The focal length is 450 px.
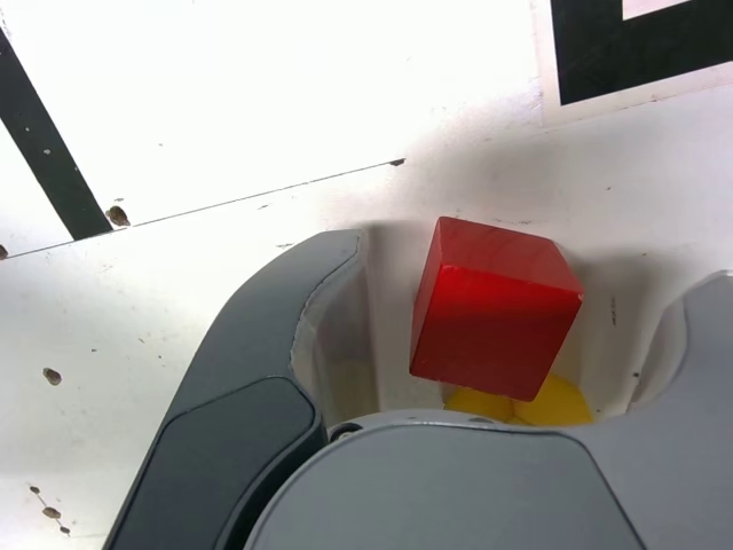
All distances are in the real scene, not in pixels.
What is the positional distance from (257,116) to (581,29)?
0.102m

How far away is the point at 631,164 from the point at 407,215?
73mm

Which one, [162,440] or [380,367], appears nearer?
[162,440]

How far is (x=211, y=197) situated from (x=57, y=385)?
142 millimetres

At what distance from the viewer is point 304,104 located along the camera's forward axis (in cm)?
14.6

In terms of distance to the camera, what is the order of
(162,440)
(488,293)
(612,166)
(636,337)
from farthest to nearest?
(636,337)
(612,166)
(488,293)
(162,440)

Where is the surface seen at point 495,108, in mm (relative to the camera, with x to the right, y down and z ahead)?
(41, -52, 139)

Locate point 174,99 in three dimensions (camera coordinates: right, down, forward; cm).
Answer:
(-6.4, -6.0, 15.1)

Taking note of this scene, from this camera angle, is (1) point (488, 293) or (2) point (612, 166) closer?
(1) point (488, 293)

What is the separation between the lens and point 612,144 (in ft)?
0.455

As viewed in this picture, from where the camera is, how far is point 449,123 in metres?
0.143

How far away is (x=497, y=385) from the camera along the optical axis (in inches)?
5.13

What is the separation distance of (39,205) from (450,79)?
0.166m

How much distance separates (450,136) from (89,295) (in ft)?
0.542

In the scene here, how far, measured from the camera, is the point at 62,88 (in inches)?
6.11

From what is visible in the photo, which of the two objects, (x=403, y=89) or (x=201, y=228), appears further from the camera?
(x=201, y=228)

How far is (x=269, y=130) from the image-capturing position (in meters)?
0.152

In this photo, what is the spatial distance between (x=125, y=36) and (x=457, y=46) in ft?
0.351

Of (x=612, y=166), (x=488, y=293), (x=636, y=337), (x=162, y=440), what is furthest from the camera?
(x=636, y=337)

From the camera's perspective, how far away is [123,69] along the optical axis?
14.9 cm

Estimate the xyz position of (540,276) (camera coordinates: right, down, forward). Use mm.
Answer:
(49, 0, 123)

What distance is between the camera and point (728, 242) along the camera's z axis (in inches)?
5.76

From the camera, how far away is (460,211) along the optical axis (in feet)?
0.507
